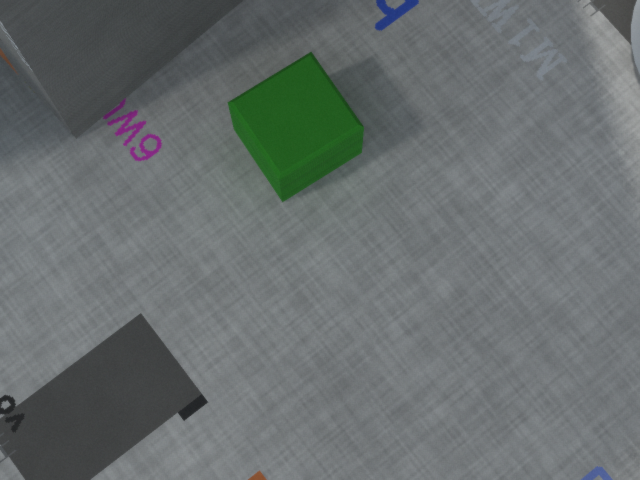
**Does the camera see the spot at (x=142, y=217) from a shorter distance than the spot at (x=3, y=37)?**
No

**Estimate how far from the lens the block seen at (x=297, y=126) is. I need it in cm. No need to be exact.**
About 38 centimetres

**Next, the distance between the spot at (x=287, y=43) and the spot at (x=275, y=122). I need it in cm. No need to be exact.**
About 5 centimetres

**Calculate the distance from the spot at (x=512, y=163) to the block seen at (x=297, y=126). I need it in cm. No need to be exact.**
About 8 centimetres

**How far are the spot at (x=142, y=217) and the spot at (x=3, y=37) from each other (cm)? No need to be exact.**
About 8 centimetres

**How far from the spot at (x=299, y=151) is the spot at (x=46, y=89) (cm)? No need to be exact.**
About 8 centimetres

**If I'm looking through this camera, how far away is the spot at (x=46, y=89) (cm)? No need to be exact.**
About 37 centimetres

